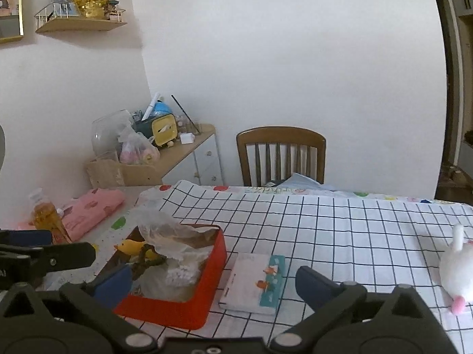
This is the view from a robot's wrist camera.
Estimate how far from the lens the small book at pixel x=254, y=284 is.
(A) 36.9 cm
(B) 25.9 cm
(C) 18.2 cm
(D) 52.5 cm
(A) 36.9 cm
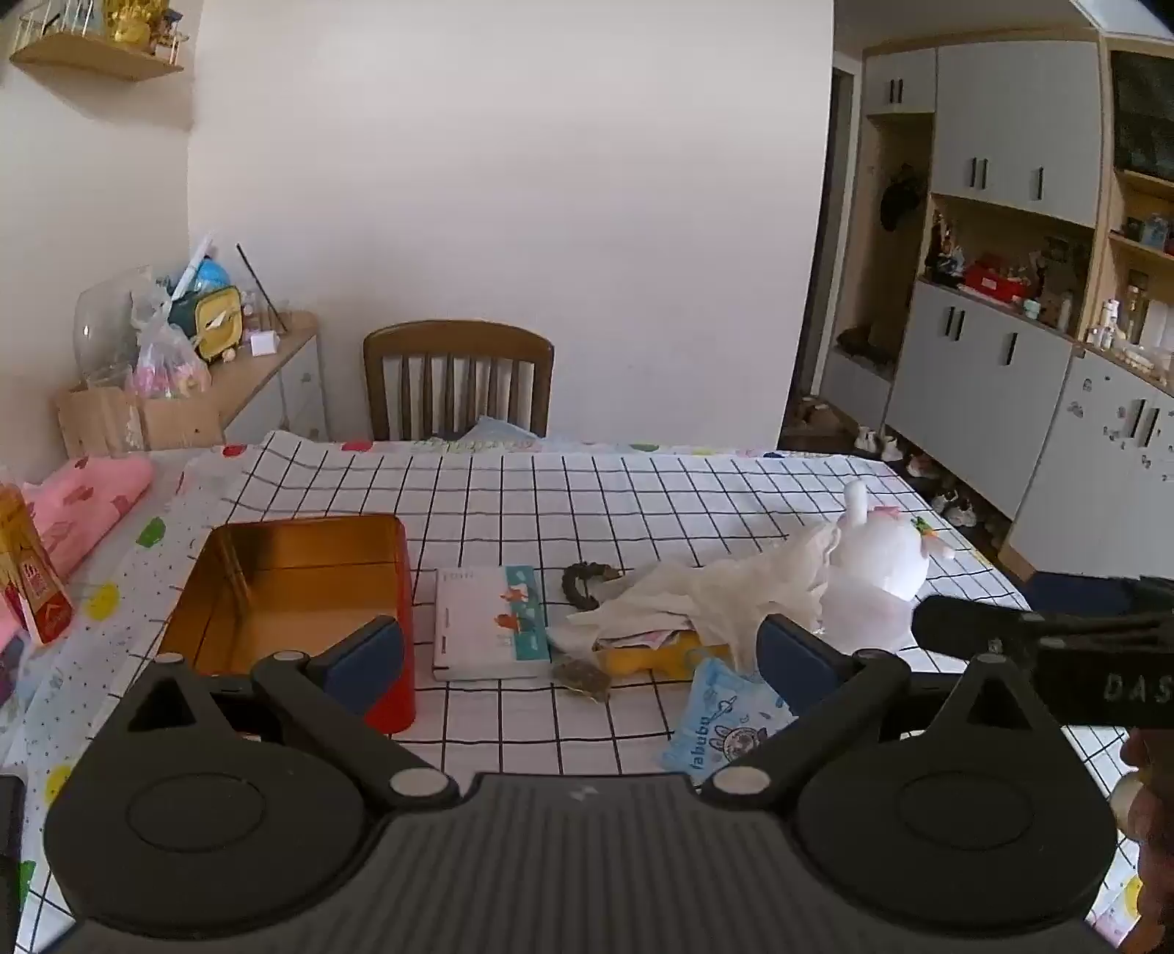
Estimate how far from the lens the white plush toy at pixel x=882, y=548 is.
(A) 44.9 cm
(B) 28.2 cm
(A) 44.9 cm
